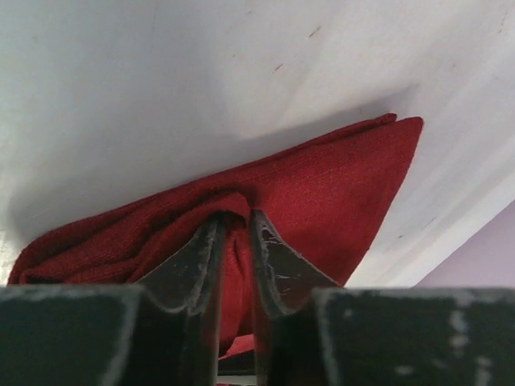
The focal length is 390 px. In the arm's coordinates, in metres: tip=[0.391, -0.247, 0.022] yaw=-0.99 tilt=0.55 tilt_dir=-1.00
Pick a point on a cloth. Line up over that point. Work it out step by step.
Cloth: pixel (321, 186)
Where the gripper would land: (225, 197)
Error right in the picture ~ 0.037 m
Error up in the picture ~ 0.000 m
Picture right, in the arm's axes = (cos(yaw), sin(yaw)) = (cos(-0.99), sin(-0.99)) = (0.549, -0.836)
Picture up, in the arm's axes = (-sin(yaw), cos(yaw)) = (0.836, 0.549)
Move = error right * picture right + error up * picture up = 0.037 * (0.549, -0.836) + 0.000 * (0.836, 0.549) = (0.020, -0.031) m
New position = tip + move = (0.391, -0.247) + (0.020, -0.031) = (0.411, -0.278) m
Length of the move = sqrt(0.020**2 + (-0.031)**2) = 0.037 m
Already lined up (within 0.02 m)? 0.037 >= 0.02, so no
